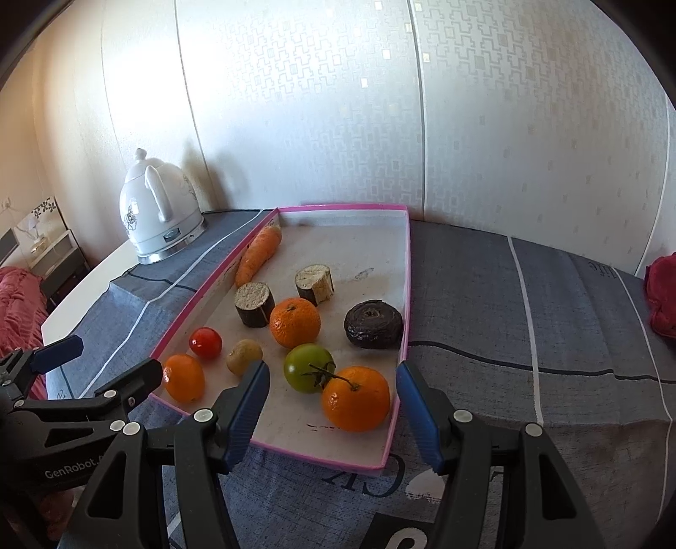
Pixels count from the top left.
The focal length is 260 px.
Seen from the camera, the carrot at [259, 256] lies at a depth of 28.1 cm.
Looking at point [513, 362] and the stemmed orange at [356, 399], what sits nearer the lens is the stemmed orange at [356, 399].
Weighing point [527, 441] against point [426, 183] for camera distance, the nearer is point [527, 441].
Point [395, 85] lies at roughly 22.6 cm from the camera.
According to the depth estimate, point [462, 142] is 24.1 cm from the camera.
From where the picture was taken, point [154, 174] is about 27.6 cm away.
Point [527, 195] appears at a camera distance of 23.9 cm.
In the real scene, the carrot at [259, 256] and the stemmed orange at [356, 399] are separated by 20.3 cm, point to point.
